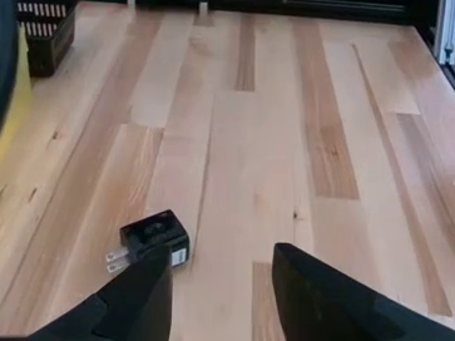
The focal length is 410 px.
- The black plug: how far in front of the fingers, along the direction the hand points?
Options: 15 centimeters | 4 centimeters | 8 centimeters | 29 centimeters
- 15 centimeters
- For the next grasp on the black plug, shift left or shift right?
Options: right | left
- left
